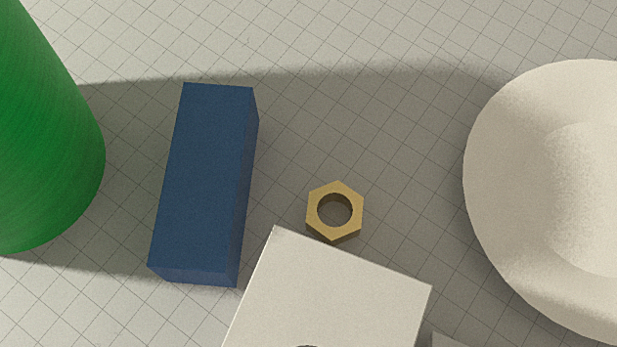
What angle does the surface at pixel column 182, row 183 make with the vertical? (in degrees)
90
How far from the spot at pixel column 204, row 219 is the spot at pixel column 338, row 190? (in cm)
6.5
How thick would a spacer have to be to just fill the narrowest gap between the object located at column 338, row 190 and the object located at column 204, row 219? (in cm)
2.9
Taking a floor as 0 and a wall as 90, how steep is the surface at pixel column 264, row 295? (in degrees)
0
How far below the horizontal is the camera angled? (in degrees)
70
